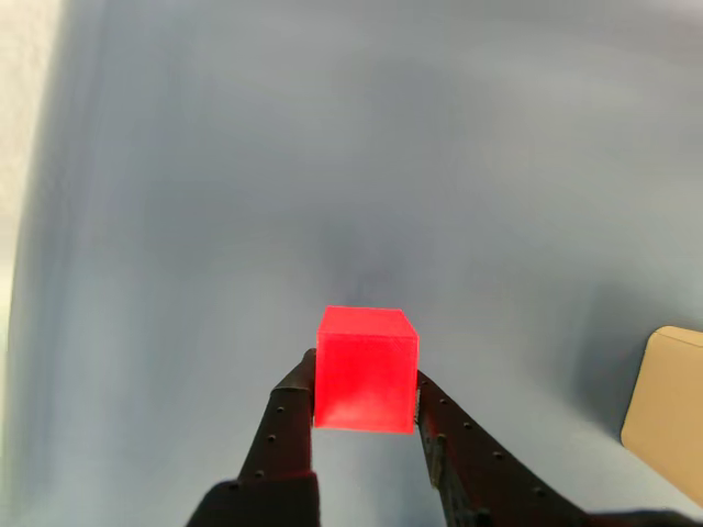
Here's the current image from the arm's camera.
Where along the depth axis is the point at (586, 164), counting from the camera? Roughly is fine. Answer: 17 cm.
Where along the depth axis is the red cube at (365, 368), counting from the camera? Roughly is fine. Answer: 10 cm.
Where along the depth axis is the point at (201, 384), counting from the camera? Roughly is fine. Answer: 18 cm.
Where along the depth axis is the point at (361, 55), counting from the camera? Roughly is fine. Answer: 17 cm.
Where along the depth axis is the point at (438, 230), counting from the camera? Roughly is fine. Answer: 17 cm.
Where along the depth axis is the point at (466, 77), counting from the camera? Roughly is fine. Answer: 17 cm.
